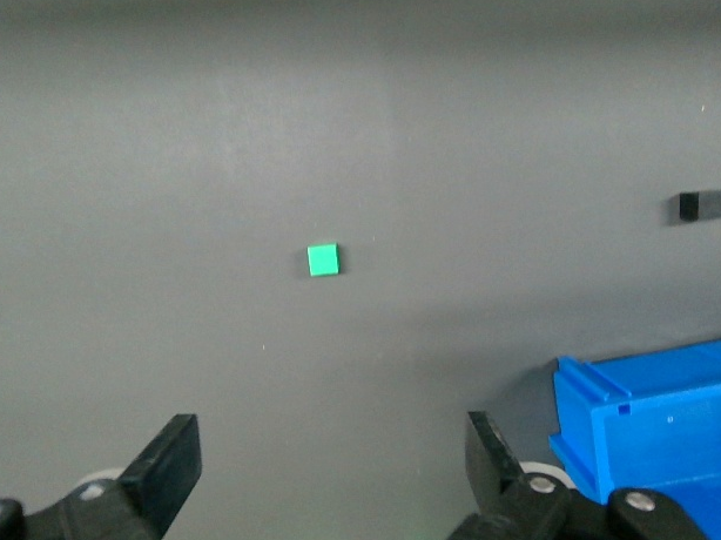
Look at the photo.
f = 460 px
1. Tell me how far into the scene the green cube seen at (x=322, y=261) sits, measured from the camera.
Looks like 600 mm.
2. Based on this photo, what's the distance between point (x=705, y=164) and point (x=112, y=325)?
Just about 821 mm.
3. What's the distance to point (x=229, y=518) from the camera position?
It's roughly 666 mm from the lens.
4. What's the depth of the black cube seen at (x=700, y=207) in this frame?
Roughly 586 mm from the viewpoint.
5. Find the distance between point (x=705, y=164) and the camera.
It's roughly 588 mm from the lens.
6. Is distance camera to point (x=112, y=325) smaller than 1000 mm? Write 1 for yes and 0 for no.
1
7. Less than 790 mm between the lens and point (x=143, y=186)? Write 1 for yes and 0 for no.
1
